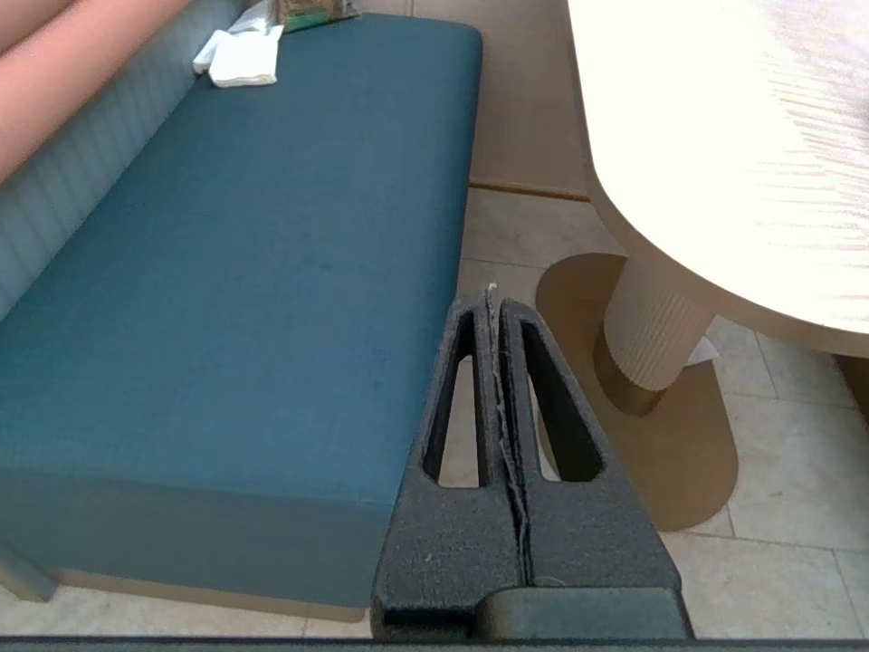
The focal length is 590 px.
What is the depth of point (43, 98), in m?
0.65
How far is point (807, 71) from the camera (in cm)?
59.3
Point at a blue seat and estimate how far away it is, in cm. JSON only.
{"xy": [167, 431], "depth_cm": 60.6}
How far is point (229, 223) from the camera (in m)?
0.82
